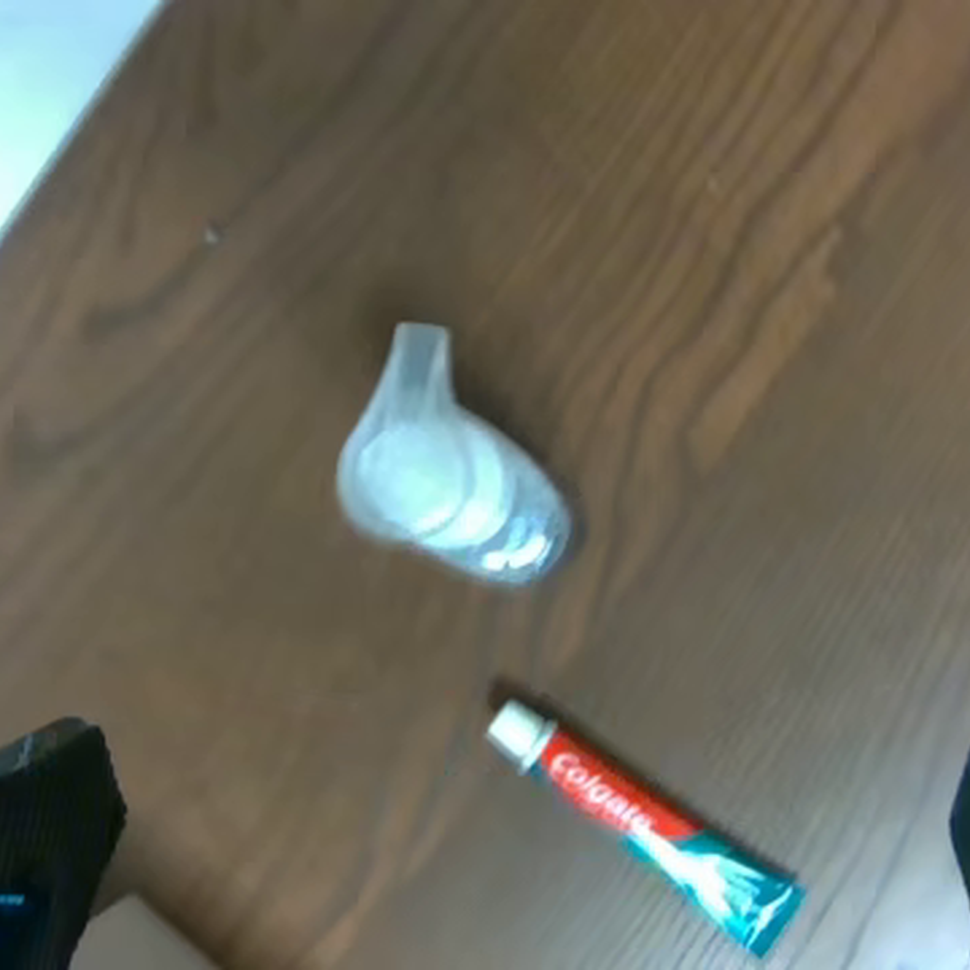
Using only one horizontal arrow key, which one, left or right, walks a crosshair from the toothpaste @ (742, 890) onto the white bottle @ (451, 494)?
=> left
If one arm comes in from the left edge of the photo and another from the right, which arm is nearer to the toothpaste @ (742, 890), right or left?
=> right
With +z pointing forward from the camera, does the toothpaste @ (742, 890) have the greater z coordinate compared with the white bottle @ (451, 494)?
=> yes
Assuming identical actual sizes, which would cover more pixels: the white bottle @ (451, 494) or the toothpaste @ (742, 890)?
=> the white bottle
